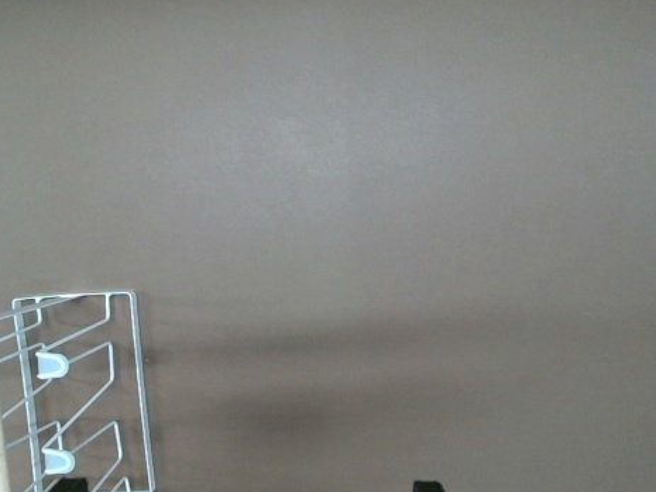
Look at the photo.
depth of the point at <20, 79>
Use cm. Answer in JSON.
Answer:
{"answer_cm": 54.6}
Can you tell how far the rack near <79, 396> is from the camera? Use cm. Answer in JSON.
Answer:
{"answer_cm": 56.4}
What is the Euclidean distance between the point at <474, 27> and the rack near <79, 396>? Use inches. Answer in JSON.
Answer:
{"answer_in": 21.8}
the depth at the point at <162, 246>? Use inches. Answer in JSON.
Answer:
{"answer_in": 21.9}
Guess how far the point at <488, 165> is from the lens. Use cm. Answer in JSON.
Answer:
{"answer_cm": 55.7}
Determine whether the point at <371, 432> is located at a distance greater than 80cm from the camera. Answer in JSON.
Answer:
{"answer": false}
